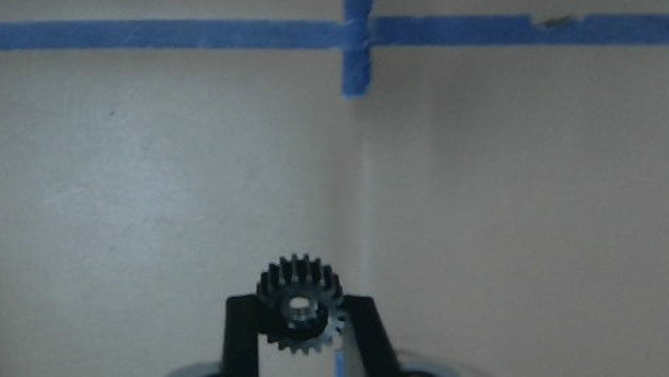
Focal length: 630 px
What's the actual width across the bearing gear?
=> 1.8 cm.
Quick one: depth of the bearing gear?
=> 14.9 cm.
